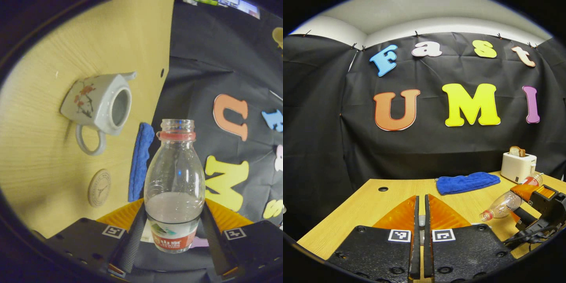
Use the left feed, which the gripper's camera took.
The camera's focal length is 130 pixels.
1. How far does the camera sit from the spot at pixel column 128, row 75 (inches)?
6.1 in
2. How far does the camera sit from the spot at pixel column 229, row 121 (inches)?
26.8 in
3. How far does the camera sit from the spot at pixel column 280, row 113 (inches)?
25.2 in
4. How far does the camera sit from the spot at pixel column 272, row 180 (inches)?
19.5 in
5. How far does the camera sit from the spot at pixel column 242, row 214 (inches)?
18.7 in
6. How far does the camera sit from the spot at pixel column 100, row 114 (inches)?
4.7 in
